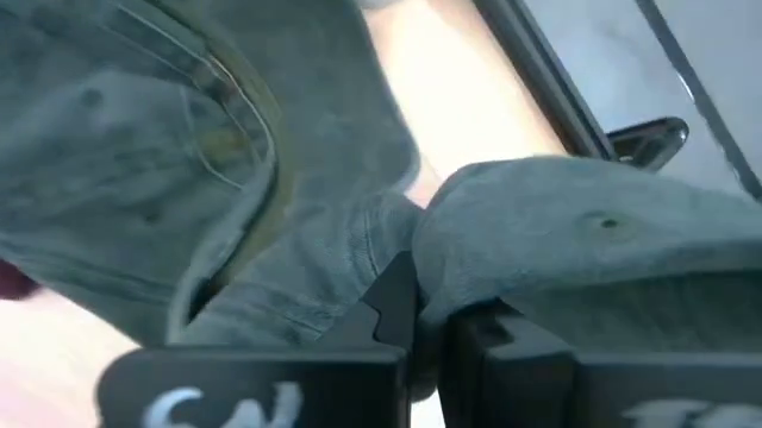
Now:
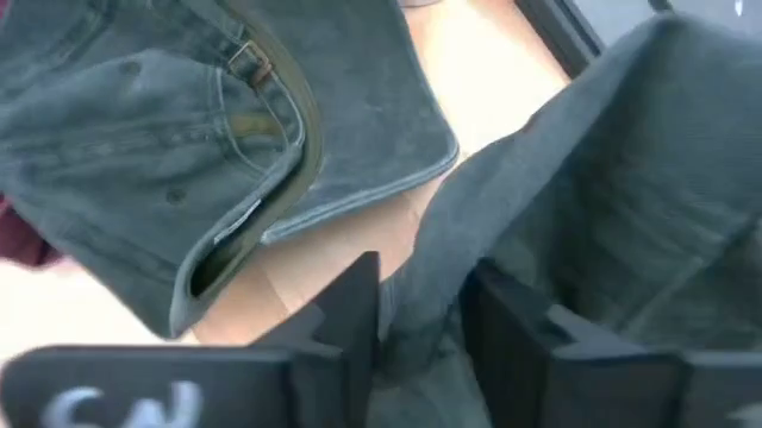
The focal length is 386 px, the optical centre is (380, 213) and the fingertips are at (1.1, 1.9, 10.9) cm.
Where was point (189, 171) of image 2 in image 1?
[164, 193]
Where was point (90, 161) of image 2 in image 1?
[65, 199]
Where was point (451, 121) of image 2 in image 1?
[413, 126]
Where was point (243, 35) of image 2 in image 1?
[205, 50]
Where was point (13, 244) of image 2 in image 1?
out of view
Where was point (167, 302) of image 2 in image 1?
[159, 322]
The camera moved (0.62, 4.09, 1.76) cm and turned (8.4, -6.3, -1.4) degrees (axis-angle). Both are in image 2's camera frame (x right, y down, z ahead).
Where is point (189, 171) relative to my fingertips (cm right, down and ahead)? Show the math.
Match in image 1: (164, 193)
Lens distortion: small
Corrected for the turn = (164, 193) rotated by (-8.4, 6.3, 1.4) degrees = (216, 245)
Shift in y = 245 - 171 = 74 px
Pixels from centre = 245 - 213 = 32 px
Depth = (focal length × move down - pixels from centre × move ahead) / shift = (386 × 4.09 - 32 × 1.76) / 74 = (1578.74 - 56.32) / 74 = 1522.42 / 74 = 20.6 cm
Right of the camera = (x - centre x) × depth / focal length = (189 - 380) × 20.6 / 386 = -10.2 cm
Down from the camera = (y - centre y) × depth / focal length = (171 - 213) × 20.6 / 386 = -2.2 cm
From the fingertips = (right, down, depth) - fingertips = (-10.2, -2.2, 20.6) - (1.1, 1.9, 10.9) = (-11.3, -4.1, 9.7) cm
Is that point where the fingertips would close? no
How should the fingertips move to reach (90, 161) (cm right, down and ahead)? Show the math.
Match in image 1: (65, 199)
Lens distortion: small
Corrected for the turn = (65, 199) rotated by (-8.4, 6.3, 1.4) degrees = (129, 248)
Shift in y = 248 - 161 = 87 px
Pixels from centre = 248 - 213 = 35 px
Depth = (focal length × move down - pixels from centre × move ahead) / shift = (386 × 4.09 - 35 × 1.76) / 87 = (1578.74 - 61.6) / 87 = 1517.14 / 87 = 17.4 cm
Right of the camera ≈ -13.2 cm
Down from the camera ≈ -2.4 cm
From the fingertips = (right, down, depth) - fingertips = (-13.2, -2.4, 17.4) - (1.1, 1.9, 10.9) = (-14.3, -4.3, 6.5) cm
Is that point where the fingertips would close? no
